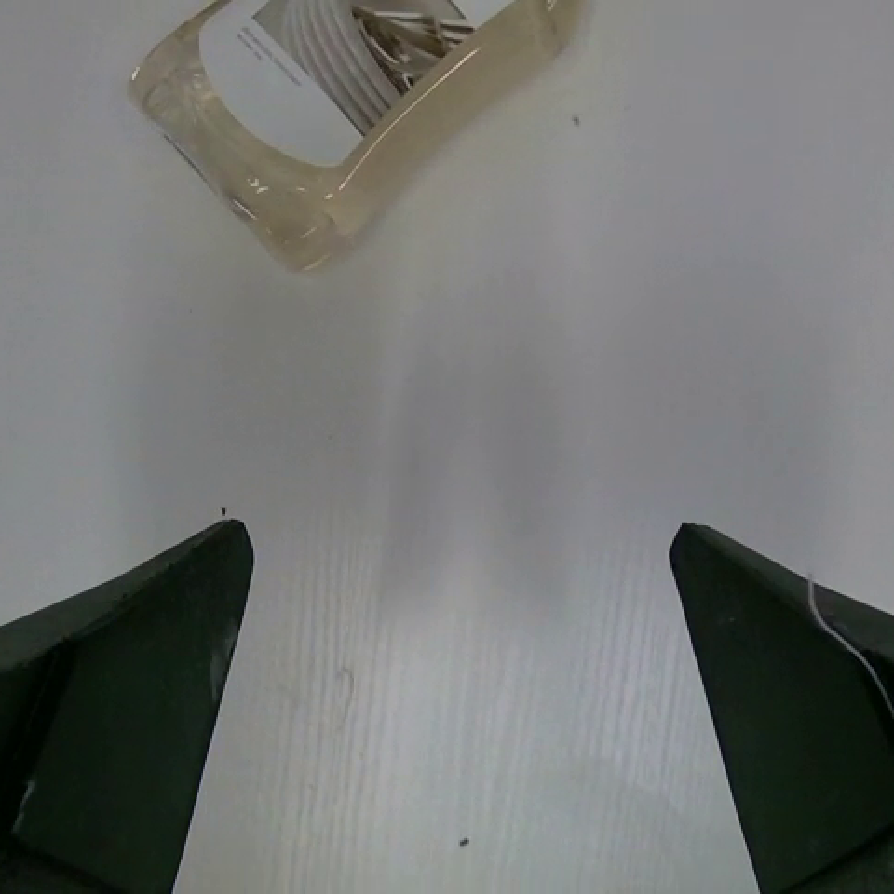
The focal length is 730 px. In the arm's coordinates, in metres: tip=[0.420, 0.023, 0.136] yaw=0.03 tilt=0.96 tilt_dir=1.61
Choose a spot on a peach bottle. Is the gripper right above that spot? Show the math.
Peach bottle: pixel (345, 94)
Where the gripper would land: (477, 536)
Error right in the image ≈ -0.043 m
Error up in the image ≈ 0.142 m
Image right, in the arm's axes = (cos(yaw), sin(yaw)) = (cos(0.03), sin(0.03)) = (1.000, 0.030)
Image up, in the arm's axes = (-sin(yaw), cos(yaw)) = (-0.030, 1.000)
Move = error right × image right + error up × image up = -0.043 × (1.000, 0.030) + 0.142 × (-0.030, 1.000) = (-0.047, 0.141) m
New position = tip + move = (0.420, 0.023) + (-0.047, 0.141) = (0.373, 0.164) m
Length of the move = √((-0.047)² + 0.141²) = 0.149 m
Lined up (within 0.02 m)? 0.149 ≥ 0.02, so no
